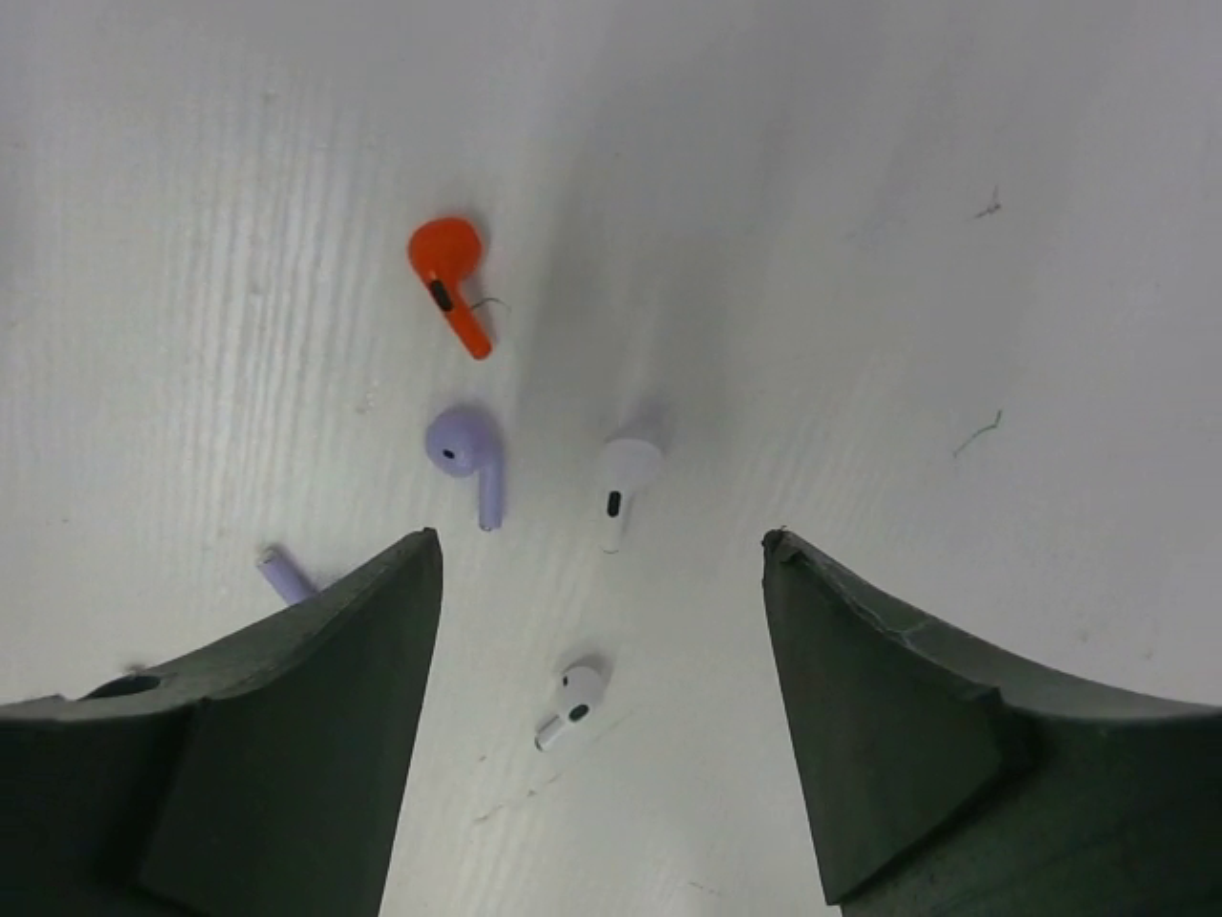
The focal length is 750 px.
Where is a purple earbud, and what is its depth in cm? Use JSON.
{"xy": [461, 440], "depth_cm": 17.6}
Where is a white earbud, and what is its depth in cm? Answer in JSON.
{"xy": [579, 696], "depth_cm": 21.5}
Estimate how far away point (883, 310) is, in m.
0.19
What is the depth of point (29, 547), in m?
0.19
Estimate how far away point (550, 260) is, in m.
0.17
